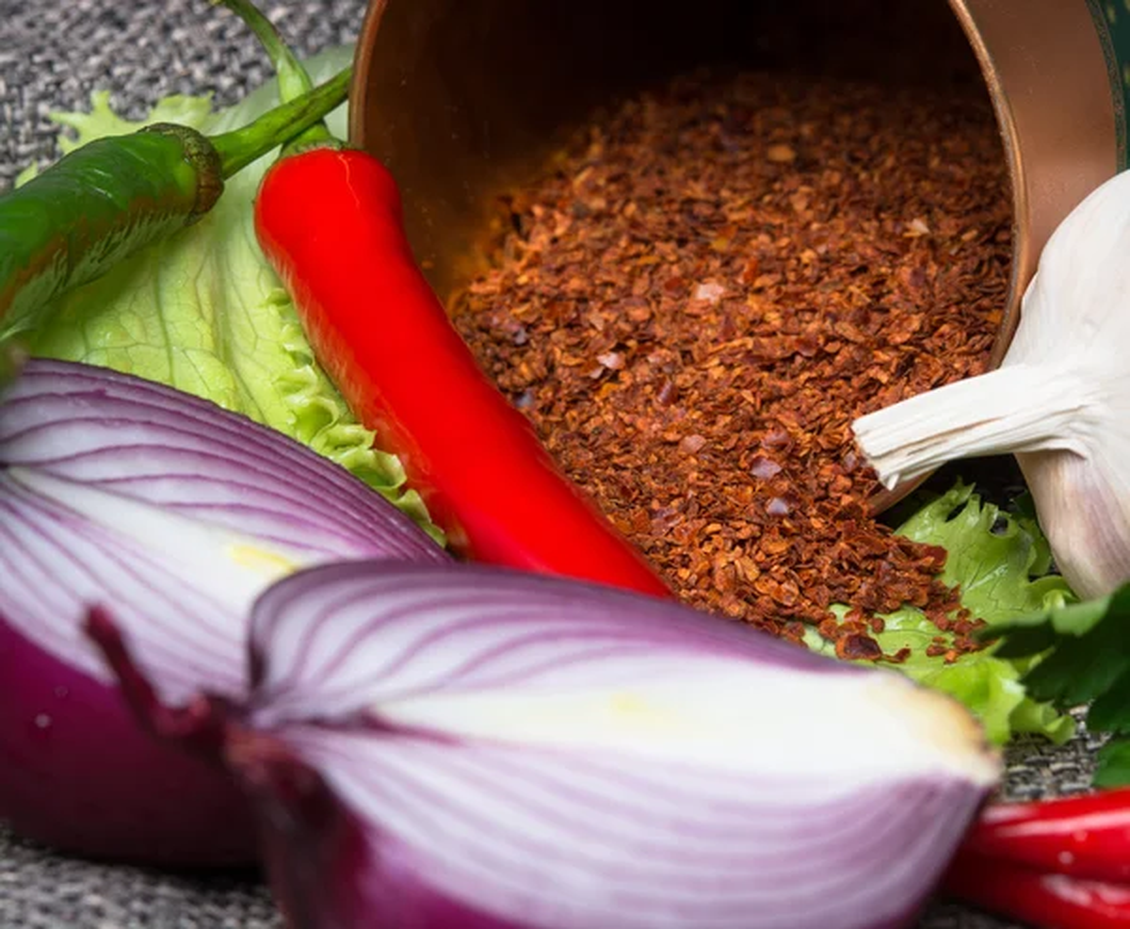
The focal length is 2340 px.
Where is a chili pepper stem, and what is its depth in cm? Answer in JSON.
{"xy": [279, 125], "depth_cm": 30.8}
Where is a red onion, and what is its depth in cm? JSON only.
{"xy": [573, 760], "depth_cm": 21.1}
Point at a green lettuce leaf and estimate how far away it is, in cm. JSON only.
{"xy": [217, 308], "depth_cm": 30.9}
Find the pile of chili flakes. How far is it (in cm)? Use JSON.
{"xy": [752, 328], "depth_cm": 30.6}
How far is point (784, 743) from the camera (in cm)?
21.4
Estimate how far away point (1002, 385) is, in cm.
27.1
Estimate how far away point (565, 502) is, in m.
0.28
